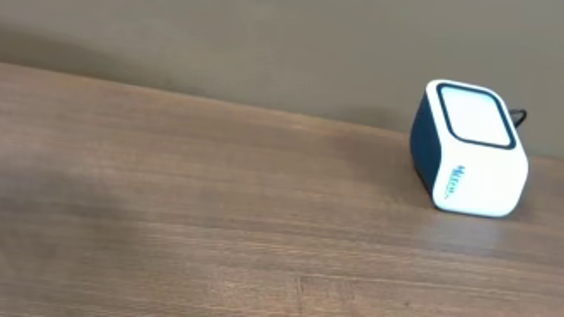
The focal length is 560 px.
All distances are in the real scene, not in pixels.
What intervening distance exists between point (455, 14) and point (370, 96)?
0.129 meters

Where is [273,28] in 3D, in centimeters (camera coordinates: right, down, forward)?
(-0.9, -14.0, 60.1)

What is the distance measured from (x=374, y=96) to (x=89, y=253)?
1.271ft

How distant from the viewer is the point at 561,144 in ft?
2.254

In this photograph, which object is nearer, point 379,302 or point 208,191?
point 379,302

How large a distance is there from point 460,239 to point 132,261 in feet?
0.908

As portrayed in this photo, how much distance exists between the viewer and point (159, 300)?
34.2 centimetres

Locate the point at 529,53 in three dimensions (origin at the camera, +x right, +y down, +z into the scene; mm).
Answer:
(284, -120, 626)

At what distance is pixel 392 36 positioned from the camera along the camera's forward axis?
0.610m

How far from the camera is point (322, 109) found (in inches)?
25.62

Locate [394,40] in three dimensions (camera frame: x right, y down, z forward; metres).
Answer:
(0.125, -0.131, 0.612)

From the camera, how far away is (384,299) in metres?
0.387

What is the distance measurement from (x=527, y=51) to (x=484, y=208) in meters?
0.222

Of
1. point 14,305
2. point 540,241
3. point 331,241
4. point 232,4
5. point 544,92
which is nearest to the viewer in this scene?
point 14,305

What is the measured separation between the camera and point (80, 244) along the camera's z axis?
372 mm

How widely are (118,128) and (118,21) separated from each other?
13.6 cm

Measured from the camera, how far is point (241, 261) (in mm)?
391

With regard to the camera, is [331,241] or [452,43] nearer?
[331,241]

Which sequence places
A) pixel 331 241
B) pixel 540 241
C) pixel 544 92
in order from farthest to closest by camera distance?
pixel 544 92 → pixel 540 241 → pixel 331 241

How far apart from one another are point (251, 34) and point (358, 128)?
0.160 meters

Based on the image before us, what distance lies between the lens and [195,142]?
529mm

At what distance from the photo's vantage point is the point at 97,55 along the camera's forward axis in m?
0.608

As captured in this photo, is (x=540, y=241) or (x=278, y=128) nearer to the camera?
(x=540, y=241)
